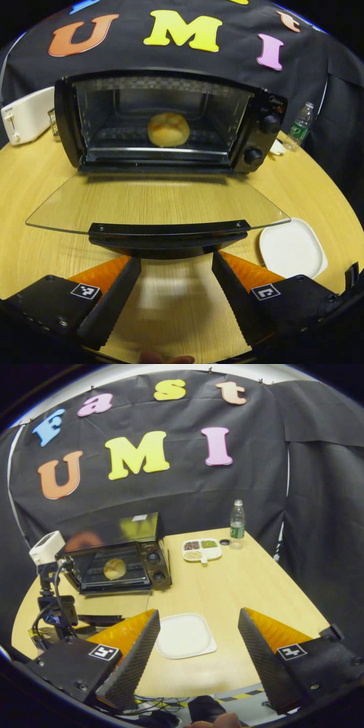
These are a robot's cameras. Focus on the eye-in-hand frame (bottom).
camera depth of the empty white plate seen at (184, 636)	34.8 centimetres.
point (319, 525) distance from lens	61.6 centimetres.
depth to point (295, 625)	29.5 centimetres.
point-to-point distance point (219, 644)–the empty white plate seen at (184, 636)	9.3 centimetres.
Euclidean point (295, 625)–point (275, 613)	7.2 centimetres.
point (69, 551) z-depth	41.0 centimetres.
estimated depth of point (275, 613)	34.8 centimetres.
